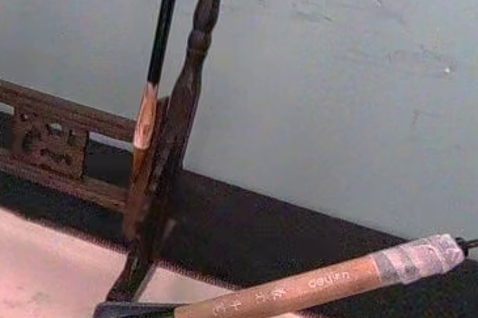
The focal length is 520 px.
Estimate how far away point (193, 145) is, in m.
0.489
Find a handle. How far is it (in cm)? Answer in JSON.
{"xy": [413, 261], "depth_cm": 19.4}
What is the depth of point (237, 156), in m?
0.483
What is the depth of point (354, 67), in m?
0.425
